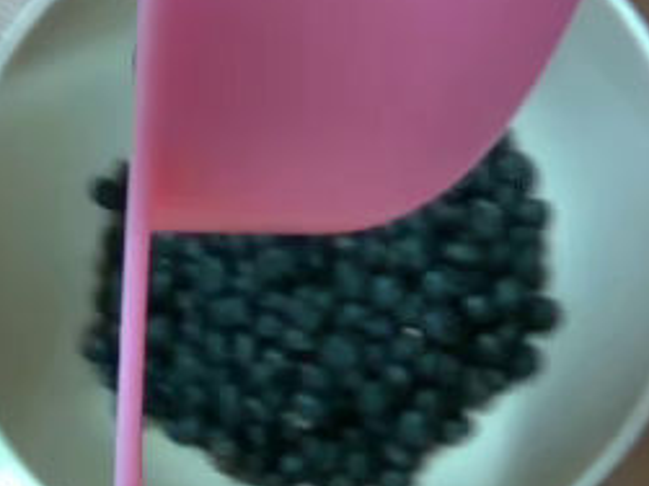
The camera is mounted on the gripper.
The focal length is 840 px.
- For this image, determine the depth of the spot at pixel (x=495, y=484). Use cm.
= 20.7
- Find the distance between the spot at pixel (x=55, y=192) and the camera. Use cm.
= 23.3
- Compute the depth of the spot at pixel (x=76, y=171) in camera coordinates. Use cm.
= 24.0
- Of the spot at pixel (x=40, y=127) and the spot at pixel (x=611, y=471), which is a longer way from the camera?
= spot at pixel (x=611, y=471)
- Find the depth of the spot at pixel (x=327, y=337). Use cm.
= 22.5
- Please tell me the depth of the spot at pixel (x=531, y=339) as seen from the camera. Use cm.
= 23.6
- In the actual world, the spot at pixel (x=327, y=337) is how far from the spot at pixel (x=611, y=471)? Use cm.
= 10.8
